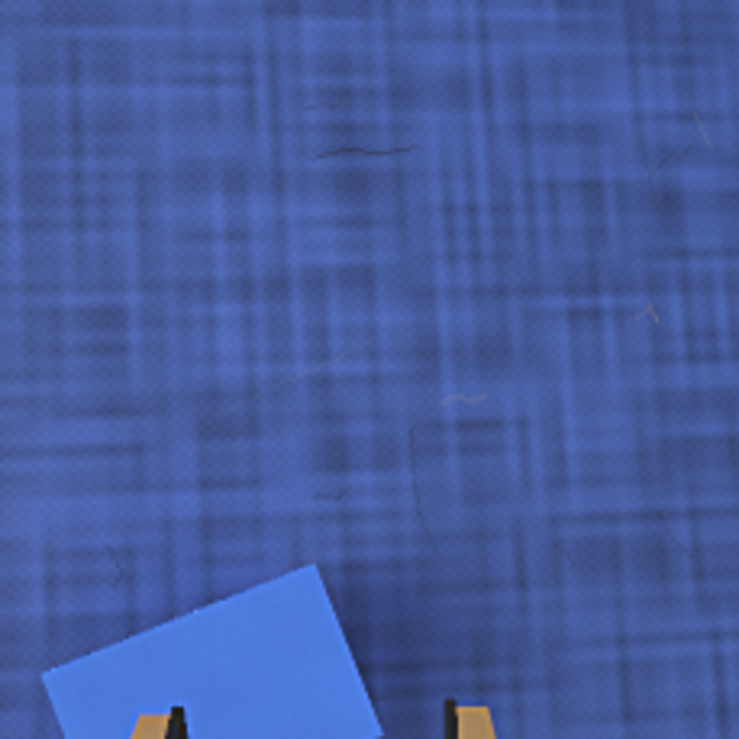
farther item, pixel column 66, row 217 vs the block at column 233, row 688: pixel column 66, row 217
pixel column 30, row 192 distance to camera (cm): 29.4
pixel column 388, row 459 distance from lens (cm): 29.6
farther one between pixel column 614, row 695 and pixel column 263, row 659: pixel column 614, row 695
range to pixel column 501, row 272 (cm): 30.8
